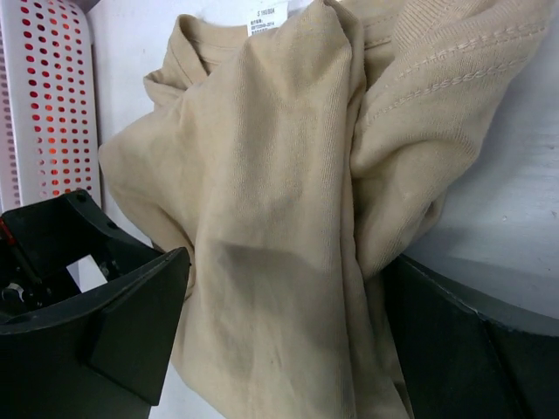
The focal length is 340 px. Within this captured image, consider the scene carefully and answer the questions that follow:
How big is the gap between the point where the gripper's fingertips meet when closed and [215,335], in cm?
5.0

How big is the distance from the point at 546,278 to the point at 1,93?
655 mm

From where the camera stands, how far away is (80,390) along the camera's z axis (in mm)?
72

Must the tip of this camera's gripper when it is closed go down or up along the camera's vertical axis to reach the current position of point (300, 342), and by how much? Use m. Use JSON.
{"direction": "down", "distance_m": 0.031}

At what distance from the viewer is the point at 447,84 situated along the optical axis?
9.6 cm

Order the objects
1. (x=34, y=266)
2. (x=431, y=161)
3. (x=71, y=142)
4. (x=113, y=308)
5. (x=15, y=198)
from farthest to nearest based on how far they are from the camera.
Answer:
1. (x=15, y=198)
2. (x=71, y=142)
3. (x=34, y=266)
4. (x=431, y=161)
5. (x=113, y=308)

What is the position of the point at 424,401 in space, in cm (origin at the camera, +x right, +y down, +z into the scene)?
(4.1, 5.6, 10.2)

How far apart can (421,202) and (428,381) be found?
5.4 centimetres

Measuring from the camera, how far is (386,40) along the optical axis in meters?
0.136

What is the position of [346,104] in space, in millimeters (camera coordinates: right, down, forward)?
(22, -40, 124)

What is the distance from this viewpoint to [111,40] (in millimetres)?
354

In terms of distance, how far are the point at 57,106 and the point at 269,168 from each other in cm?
34.8

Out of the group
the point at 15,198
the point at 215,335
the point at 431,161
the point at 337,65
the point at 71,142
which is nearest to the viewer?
the point at 431,161

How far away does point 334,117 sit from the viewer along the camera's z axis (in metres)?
0.123

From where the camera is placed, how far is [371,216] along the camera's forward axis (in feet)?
0.412

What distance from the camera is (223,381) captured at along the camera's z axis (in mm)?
163

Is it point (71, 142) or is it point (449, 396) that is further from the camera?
point (71, 142)

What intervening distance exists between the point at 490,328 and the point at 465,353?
0.013 meters

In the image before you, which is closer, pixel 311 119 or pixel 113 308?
pixel 113 308

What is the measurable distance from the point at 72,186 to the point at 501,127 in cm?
42.4

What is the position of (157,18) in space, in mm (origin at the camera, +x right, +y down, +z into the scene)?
(-105, -159, 276)

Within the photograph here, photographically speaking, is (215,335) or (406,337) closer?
(406,337)

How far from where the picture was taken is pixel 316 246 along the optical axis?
124mm

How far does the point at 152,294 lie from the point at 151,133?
4.74 inches

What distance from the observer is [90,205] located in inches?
10.35

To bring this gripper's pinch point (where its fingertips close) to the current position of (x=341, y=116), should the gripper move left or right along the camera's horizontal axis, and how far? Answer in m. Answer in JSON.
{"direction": "right", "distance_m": 0.021}

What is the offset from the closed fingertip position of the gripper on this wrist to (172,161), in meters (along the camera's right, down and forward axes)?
(-0.063, -0.048, 0.043)
